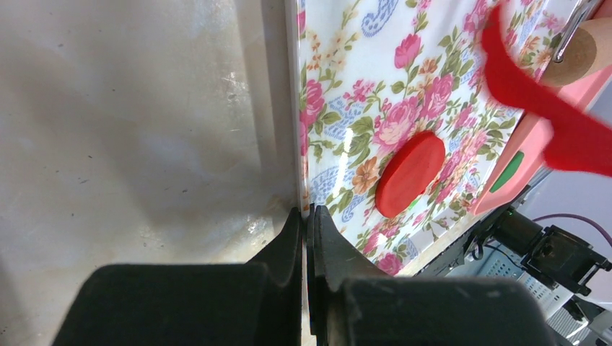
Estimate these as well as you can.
- If you stood where the camera is, facing the same way, which way, left or right, would you turn your head to look straight at the wooden roller at (x=587, y=55)?
= right
- From the camera's perspective, if the gripper moves sideways to knock the wooden roller at (x=587, y=55) aside, is the gripper side closest to the wooden roller at (x=587, y=55) its right or left?
= right
